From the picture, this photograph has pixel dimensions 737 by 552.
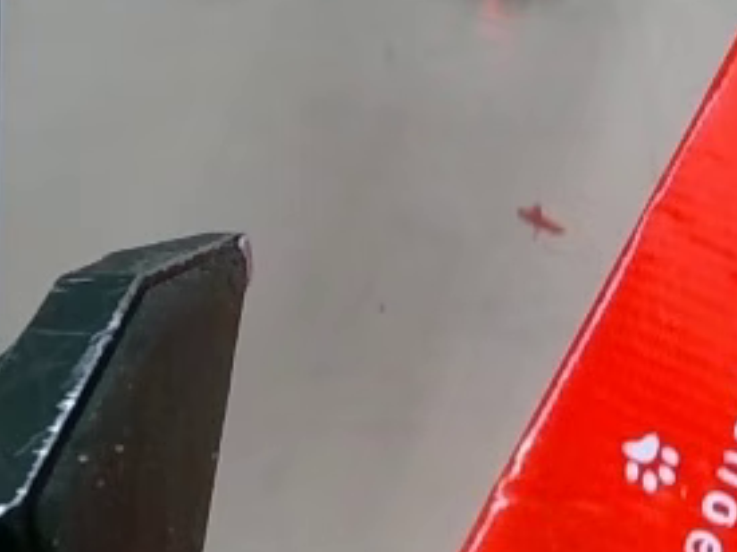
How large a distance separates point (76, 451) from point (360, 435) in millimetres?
231

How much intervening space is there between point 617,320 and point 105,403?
155mm

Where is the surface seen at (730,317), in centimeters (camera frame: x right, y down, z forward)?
(7.2, 0.8, 20.6)

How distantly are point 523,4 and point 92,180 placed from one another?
15.7cm

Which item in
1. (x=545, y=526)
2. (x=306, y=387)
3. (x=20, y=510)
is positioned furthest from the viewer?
(x=306, y=387)

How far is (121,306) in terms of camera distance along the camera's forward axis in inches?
3.04

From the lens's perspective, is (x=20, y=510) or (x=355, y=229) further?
(x=355, y=229)

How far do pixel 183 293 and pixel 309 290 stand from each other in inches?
9.16

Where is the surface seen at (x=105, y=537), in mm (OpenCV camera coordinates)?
(-16, 16, 70)

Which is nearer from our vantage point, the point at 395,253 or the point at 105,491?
the point at 105,491

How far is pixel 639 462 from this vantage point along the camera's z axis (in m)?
0.20

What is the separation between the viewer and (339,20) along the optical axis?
1.226ft

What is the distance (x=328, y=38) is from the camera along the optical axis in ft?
1.21

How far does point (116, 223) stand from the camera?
0.34 m

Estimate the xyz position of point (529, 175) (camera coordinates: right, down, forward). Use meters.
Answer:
(0.051, -0.032, 0.329)

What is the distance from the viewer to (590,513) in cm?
19.2

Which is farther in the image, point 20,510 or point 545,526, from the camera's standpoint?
point 545,526

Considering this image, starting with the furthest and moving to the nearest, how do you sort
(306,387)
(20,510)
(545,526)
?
(306,387)
(545,526)
(20,510)

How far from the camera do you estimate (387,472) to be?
28.7 cm

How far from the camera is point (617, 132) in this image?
0.33 metres

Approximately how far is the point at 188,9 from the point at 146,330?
12.93 inches

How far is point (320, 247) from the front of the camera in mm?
327

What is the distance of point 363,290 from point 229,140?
0.247 ft
